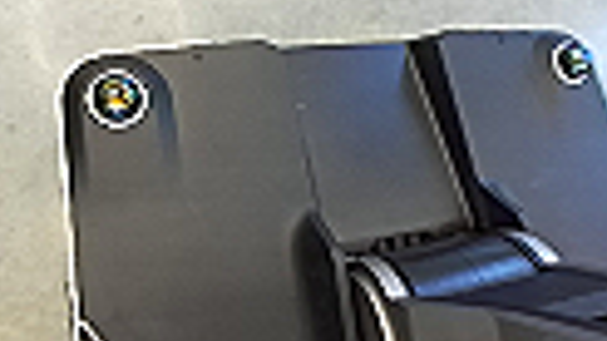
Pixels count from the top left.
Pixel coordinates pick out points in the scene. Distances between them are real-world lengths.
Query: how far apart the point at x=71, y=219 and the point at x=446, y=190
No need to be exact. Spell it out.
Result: thirty-nine centimetres
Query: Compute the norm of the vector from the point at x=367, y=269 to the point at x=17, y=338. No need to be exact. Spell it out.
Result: fifty-six centimetres
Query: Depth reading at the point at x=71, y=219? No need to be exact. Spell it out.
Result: thirty-nine centimetres
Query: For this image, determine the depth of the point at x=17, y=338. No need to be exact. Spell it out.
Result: sixty-four centimetres
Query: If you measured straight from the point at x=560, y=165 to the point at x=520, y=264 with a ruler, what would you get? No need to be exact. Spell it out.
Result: twenty-one centimetres
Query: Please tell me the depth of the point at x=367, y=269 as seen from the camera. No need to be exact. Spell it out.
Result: thirty-eight centimetres
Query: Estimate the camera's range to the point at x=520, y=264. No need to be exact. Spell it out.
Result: thirty-nine centimetres
